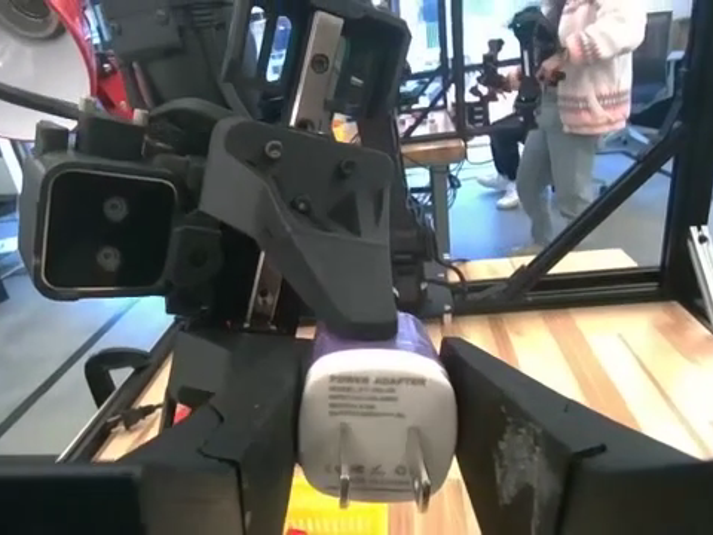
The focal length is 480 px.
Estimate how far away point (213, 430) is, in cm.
6.5
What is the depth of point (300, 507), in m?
0.41
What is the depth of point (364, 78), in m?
0.17
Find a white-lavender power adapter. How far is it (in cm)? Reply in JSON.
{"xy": [376, 421], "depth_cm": 8.9}
